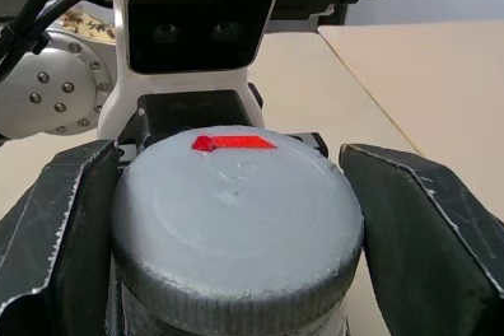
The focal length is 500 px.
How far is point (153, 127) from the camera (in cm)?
15.8
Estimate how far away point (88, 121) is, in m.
0.256
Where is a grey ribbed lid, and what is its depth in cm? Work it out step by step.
Position in the image: (238, 242)
Edge pixels: (113, 232), (362, 232)
Span in the image = 362 - 113 = 249 px
Actual span: about 4.2 cm
Depth = focal length * actual span / span in the image = 500 * 4.2 / 249 = 8.4 cm
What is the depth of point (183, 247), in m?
0.080
